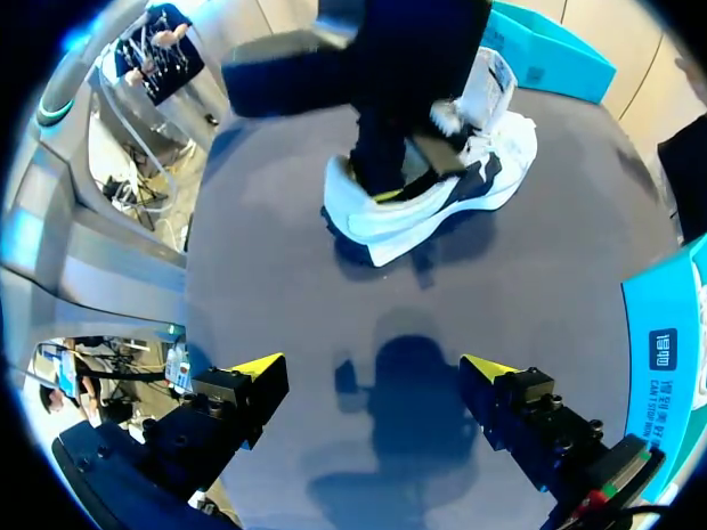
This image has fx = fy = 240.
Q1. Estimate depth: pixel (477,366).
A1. around 0.089 m

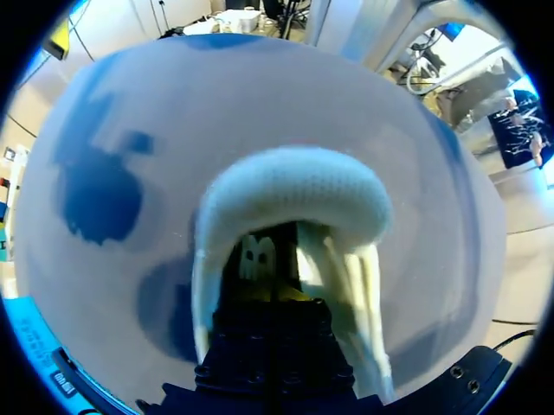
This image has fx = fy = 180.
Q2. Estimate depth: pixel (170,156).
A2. around 0.147 m

